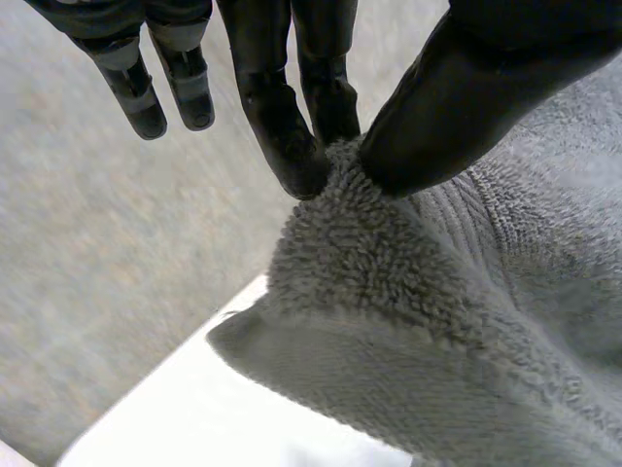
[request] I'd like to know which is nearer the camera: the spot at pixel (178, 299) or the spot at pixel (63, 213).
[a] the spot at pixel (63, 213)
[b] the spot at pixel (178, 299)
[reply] [a] the spot at pixel (63, 213)
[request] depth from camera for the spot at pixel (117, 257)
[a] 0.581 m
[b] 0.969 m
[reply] [a] 0.581 m
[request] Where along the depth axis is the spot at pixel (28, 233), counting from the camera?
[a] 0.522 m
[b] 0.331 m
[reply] [a] 0.522 m
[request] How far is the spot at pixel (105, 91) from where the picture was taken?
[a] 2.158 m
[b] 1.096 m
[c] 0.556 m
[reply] [c] 0.556 m
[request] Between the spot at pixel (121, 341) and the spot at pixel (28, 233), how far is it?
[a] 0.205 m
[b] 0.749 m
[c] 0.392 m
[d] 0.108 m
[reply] [a] 0.205 m
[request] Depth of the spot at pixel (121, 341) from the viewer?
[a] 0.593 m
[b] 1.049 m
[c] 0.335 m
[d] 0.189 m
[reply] [a] 0.593 m
